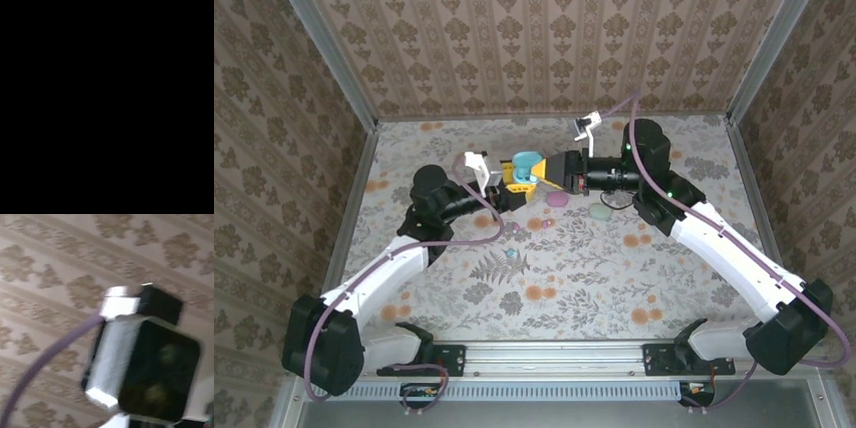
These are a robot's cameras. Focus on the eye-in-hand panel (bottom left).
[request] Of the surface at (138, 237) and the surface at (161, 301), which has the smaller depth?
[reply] surface at (161, 301)
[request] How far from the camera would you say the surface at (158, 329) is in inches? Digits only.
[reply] 5.6
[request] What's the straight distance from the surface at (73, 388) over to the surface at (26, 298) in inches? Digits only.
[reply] 8.1
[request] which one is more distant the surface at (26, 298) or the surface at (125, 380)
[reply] surface at (26, 298)
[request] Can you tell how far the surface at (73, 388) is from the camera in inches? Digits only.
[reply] 28.6
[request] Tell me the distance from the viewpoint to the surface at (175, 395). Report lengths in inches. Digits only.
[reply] 5.9
